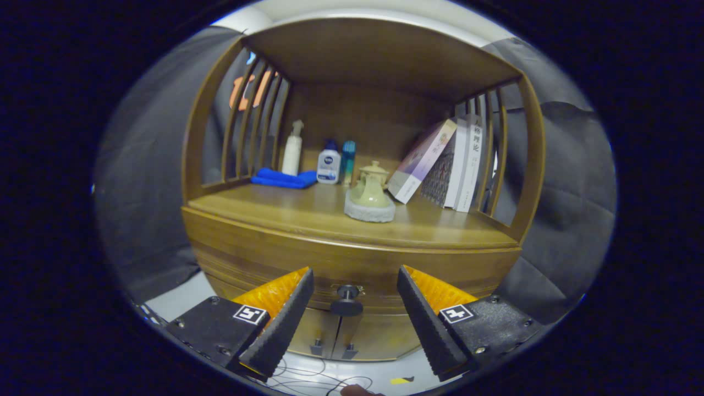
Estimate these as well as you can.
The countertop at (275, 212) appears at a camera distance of 0.217 meters.
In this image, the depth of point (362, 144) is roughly 0.482 meters.
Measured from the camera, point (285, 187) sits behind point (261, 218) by 0.176 meters.
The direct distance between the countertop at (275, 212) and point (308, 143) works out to 0.341 meters.
